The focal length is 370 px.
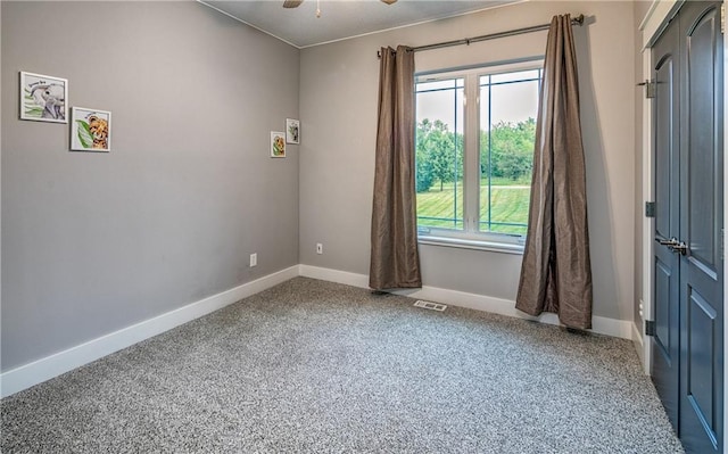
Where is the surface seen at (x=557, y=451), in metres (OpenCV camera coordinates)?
(0.87, 1.00, 1.66)

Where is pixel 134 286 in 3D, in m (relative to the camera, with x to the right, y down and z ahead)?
(-1.68, 0.43, 2.74)

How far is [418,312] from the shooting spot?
336 centimetres

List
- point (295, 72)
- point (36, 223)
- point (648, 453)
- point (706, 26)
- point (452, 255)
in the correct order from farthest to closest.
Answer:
point (295, 72) > point (452, 255) > point (36, 223) > point (648, 453) > point (706, 26)

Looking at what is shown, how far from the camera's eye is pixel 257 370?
2.35 m

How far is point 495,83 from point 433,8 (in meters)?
0.84

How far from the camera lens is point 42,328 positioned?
88.4 inches

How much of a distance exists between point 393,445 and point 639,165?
236 centimetres

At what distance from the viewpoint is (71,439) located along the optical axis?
173 centimetres

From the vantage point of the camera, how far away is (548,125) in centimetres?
282

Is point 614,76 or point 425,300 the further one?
point 425,300

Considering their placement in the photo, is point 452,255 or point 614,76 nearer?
point 614,76

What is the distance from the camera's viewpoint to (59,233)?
2.29 meters

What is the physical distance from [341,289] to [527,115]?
243 cm

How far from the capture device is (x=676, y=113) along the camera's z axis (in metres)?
1.76

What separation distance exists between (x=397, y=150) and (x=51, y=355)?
2.99 m

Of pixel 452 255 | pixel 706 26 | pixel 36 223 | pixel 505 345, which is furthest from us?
pixel 452 255

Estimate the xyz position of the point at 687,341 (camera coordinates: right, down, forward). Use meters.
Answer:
(1.41, 0.50, 1.62)

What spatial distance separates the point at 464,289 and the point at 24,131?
338 cm

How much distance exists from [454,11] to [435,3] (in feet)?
0.73

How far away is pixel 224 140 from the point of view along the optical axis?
11.1 feet

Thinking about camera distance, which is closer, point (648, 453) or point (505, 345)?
point (648, 453)

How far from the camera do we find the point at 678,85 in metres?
1.72
